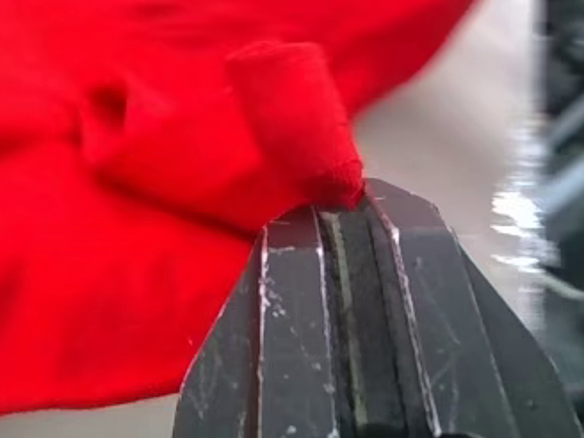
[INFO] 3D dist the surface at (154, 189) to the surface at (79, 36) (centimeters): 8.2
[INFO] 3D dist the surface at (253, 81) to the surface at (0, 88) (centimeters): 13.2
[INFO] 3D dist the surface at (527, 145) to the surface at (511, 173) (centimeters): 4.6
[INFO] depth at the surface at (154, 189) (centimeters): 20.4
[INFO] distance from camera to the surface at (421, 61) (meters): 0.341
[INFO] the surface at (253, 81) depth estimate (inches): 3.4
